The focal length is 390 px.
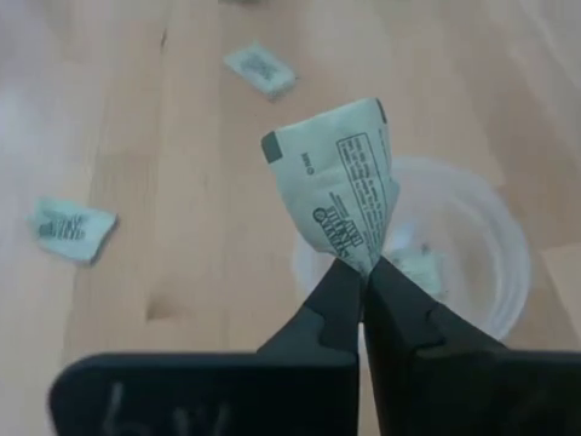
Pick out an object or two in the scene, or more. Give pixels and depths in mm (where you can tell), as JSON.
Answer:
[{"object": "clear cup", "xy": [496, 273]}, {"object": "Stevia packet", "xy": [333, 182], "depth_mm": 92}]

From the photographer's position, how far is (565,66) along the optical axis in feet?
0.970

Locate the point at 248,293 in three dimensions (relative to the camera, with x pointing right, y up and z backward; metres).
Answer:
(-0.024, -0.044, -0.231)

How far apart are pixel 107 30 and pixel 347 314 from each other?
1.304 feet

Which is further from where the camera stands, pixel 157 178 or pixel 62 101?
pixel 62 101

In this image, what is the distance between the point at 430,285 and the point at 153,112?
0.241 meters

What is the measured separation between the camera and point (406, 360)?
0.200 ft

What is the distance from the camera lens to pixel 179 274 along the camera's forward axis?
0.241 meters

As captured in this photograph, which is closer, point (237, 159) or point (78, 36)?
point (237, 159)

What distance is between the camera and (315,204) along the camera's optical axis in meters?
0.093

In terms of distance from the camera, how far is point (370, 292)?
0.081 meters

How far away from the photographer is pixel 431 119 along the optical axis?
28.2 cm

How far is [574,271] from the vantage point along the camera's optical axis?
0.216m

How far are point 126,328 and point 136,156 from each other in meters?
0.126

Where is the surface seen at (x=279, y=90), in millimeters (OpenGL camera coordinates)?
(-9, 101, -310)

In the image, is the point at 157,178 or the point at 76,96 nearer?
the point at 157,178

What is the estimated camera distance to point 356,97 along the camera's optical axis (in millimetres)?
299
